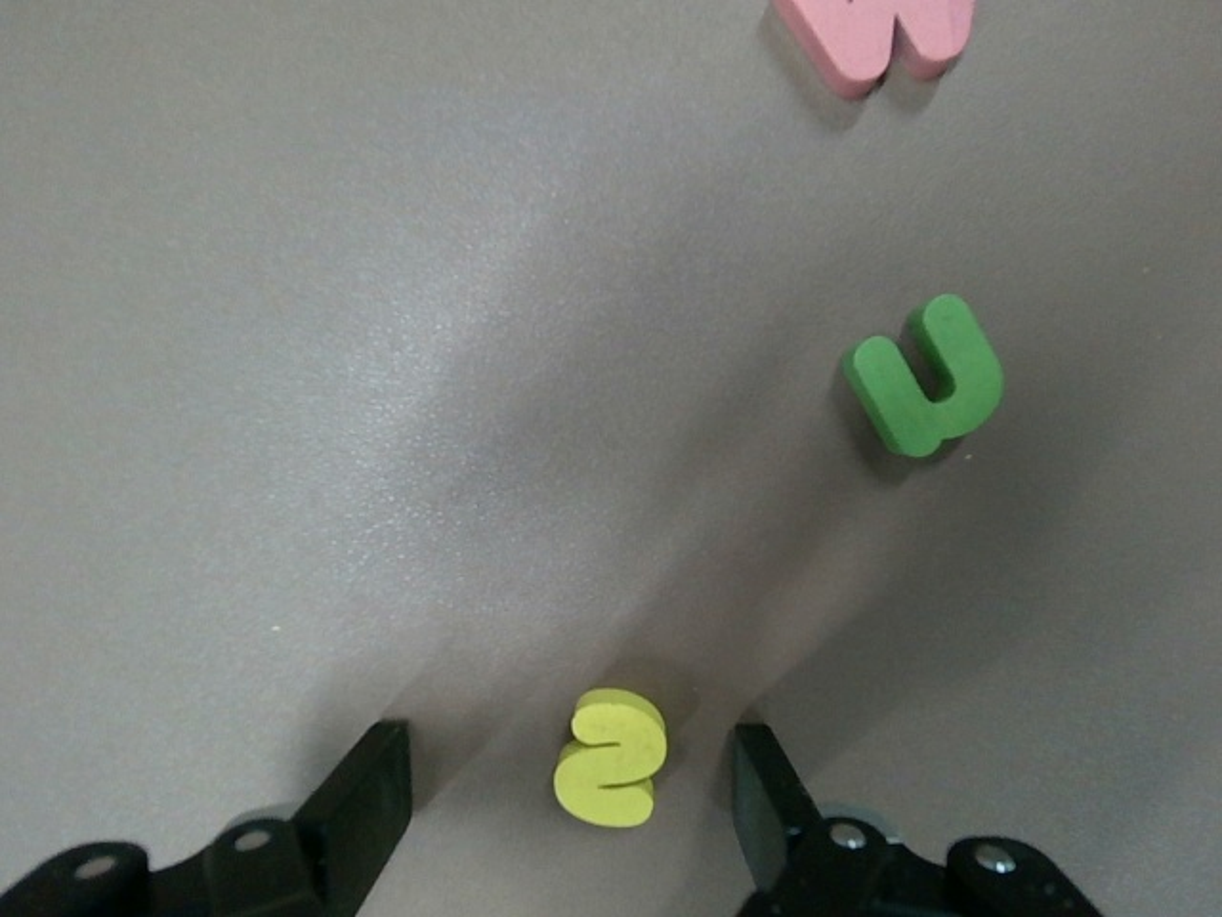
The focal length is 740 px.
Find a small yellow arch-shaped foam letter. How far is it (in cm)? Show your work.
Position in the image: (600, 782)
Endpoints: (593, 821), (635, 694)
Apparent size = √((635 − 593)² + (821 − 694)²) = 134 px
True size ≈ 2.6 cm
Distance from the camera = focal length × true size ÷ apparent size = 740 × 2.6 ÷ 134 = 14.4 cm
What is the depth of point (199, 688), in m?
0.15
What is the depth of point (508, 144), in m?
0.14
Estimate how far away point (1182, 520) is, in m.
0.14
